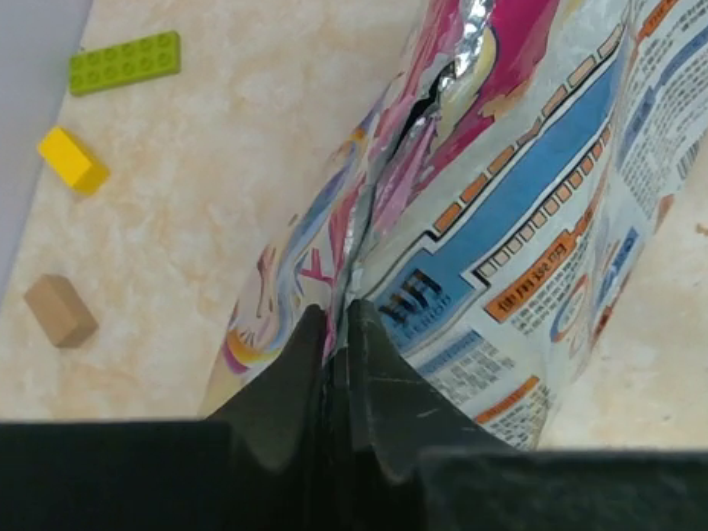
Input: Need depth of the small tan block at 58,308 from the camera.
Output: 47.1 cm.
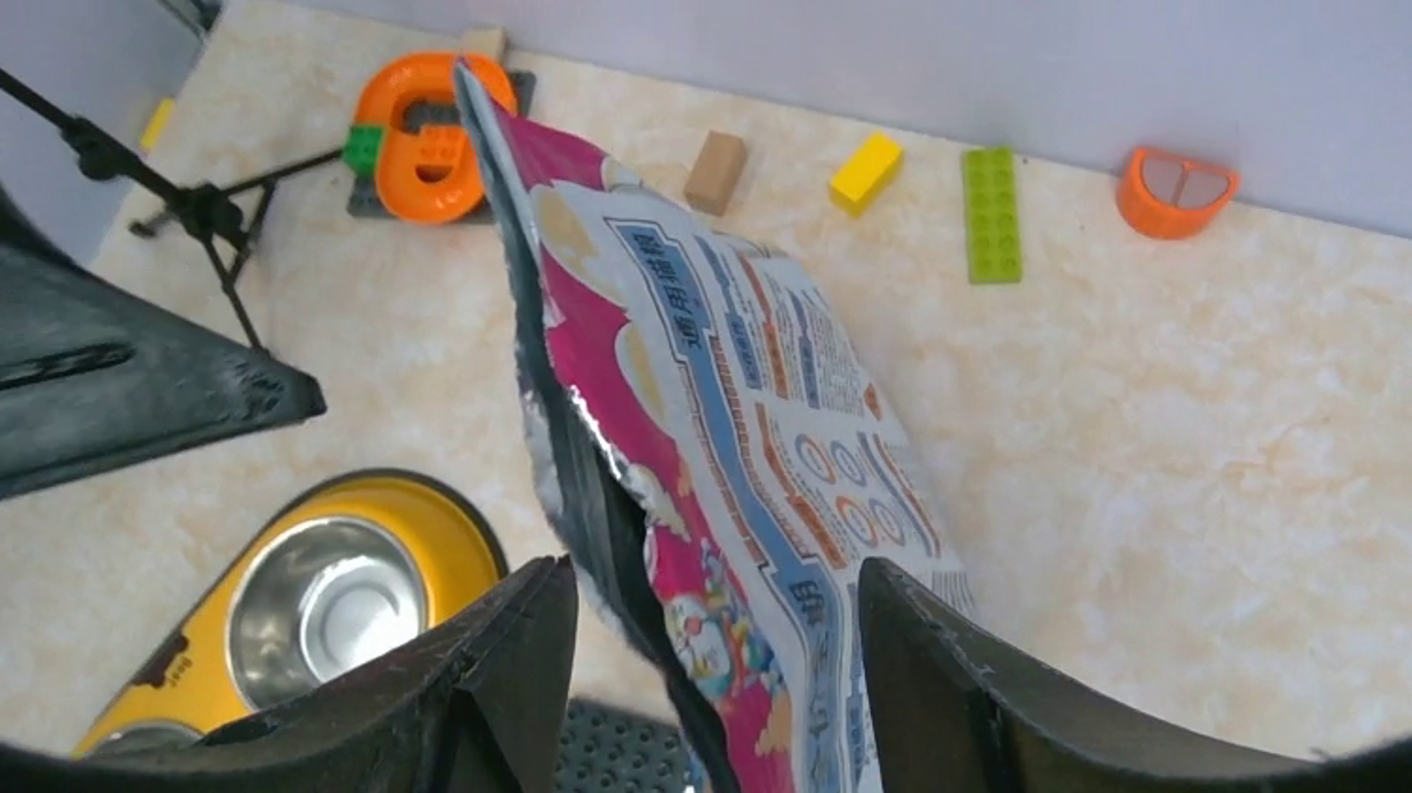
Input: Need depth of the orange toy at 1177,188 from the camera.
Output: 50.2 cm.
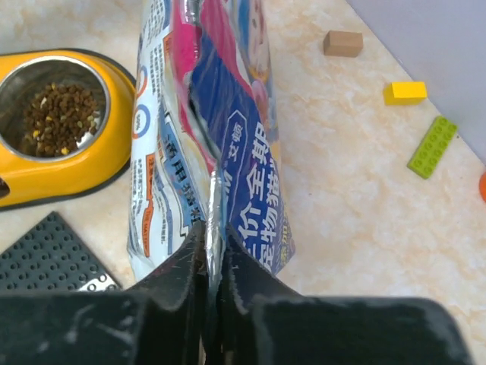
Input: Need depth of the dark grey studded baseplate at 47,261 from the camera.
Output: 38.6 cm.
